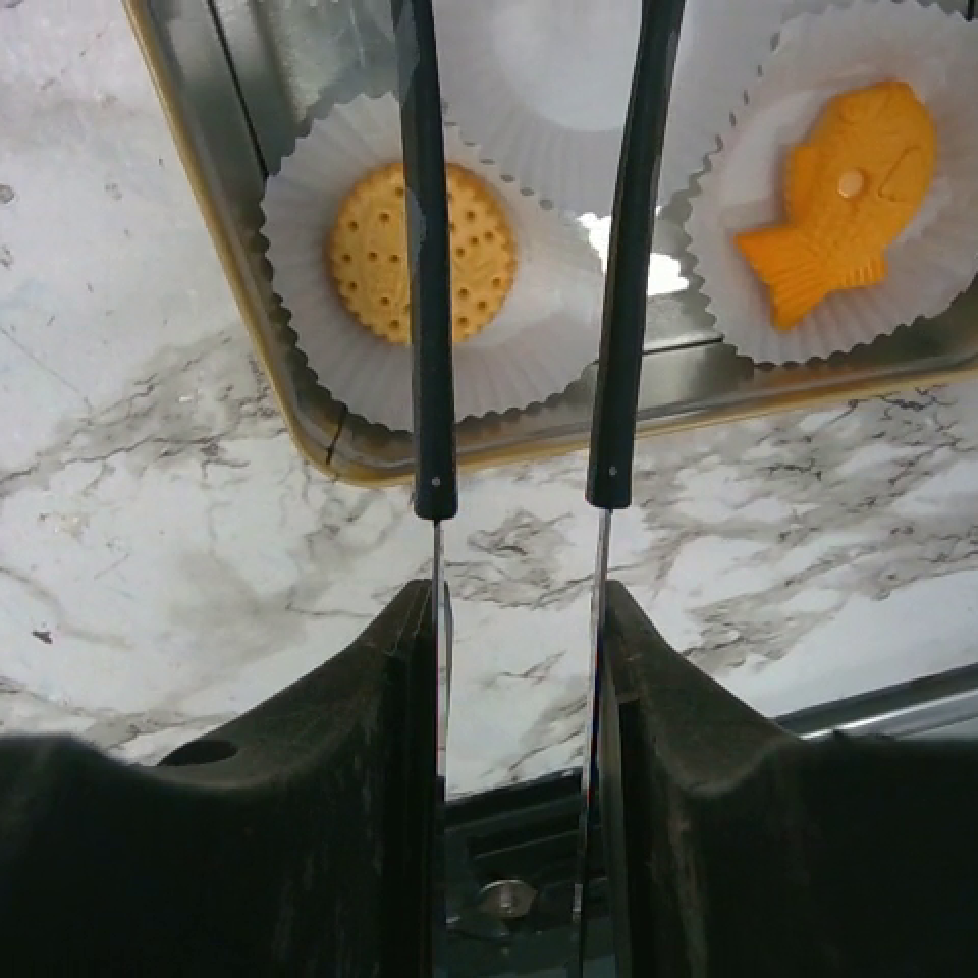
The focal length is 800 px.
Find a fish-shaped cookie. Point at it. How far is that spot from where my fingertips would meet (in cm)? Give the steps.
Where the fingertips would meet: pixel (525, 599), depth ≈ 14.9 cm
Fish-shaped cookie: pixel (860, 174), depth ≈ 20.0 cm
Forward = object depth − fingertip depth = 20.0 − 14.9 = 5.1 cm
Right of the fingertips ≈ 8.2 cm
Down from the fingertips ≈ -10.0 cm
Straight-line distance = √(forward² + right² + down²) = √(5.1² + 8.2² + (-10.0)²) = 13.9 cm
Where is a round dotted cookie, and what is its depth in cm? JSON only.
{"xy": [367, 245], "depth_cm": 20.5}
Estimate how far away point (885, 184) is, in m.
0.199
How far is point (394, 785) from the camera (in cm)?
8.4
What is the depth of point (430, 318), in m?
0.120
